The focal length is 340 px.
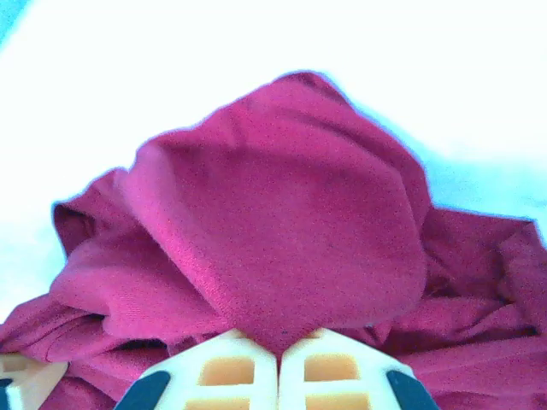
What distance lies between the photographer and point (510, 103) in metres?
0.277

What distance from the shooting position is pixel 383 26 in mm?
335

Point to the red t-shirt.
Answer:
(282, 231)

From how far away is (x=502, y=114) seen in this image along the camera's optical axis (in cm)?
27.6

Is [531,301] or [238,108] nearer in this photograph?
[531,301]

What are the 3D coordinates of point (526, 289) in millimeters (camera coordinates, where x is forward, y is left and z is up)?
(216, -165, -53)

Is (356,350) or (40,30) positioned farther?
(40,30)

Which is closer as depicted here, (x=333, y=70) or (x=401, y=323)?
(x=401, y=323)

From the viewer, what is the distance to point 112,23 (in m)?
0.461

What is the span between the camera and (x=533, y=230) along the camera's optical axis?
23.9cm

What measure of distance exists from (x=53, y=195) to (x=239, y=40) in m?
0.281

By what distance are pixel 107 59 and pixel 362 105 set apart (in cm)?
34.3

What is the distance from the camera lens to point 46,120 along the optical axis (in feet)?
1.424

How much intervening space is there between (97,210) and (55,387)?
164 mm

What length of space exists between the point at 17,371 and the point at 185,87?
0.308 metres

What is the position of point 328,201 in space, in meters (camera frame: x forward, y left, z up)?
(0.243, -0.040, 0.005)

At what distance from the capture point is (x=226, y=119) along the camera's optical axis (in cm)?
31.0

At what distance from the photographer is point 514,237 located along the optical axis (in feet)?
0.786
